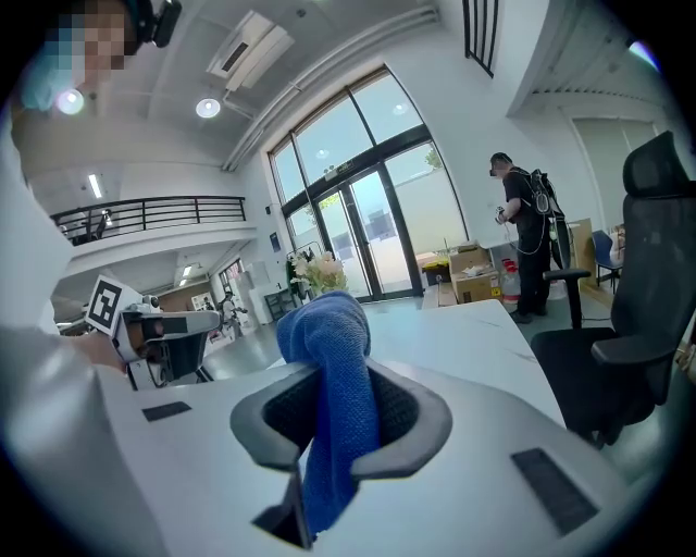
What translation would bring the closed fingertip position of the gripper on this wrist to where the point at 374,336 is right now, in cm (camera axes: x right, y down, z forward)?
(10.2, 14.6, 39.9)

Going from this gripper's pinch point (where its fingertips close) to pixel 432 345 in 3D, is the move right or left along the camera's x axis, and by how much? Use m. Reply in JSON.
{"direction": "right", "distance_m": 0.226}

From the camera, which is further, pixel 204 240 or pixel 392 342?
pixel 204 240

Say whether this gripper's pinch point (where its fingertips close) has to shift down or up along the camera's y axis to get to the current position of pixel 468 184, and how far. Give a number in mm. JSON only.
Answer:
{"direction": "up", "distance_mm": 1249}

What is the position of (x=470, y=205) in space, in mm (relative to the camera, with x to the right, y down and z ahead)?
(1649, -923, 1759)

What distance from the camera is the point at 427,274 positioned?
2231mm

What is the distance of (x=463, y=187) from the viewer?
1.747 meters

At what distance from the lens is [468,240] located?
207.9 centimetres

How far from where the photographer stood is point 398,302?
2.723m

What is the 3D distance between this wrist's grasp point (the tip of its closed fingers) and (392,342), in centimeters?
39.3

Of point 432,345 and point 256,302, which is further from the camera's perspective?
point 256,302

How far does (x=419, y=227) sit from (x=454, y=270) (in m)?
0.971

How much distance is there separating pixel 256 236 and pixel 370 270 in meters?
3.195

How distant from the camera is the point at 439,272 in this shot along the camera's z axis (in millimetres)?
2128

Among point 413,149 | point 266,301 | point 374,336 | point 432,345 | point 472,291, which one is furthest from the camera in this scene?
point 266,301

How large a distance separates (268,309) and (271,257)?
1351mm

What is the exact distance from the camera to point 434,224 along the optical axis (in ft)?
7.585

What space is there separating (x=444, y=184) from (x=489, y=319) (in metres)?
2.538

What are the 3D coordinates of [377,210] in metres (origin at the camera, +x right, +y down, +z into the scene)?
(0.568, -1.123, 2.714)

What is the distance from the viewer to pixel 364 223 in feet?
9.500

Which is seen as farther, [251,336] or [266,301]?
[266,301]

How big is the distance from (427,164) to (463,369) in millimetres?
2875

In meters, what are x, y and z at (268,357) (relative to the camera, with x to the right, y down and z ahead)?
(-1.206, 1.289, 2.275)

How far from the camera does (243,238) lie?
3773 mm

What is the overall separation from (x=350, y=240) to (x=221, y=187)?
3877mm

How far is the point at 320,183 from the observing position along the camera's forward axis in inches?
120.08

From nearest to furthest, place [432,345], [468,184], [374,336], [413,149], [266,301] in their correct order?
[432,345]
[374,336]
[468,184]
[413,149]
[266,301]
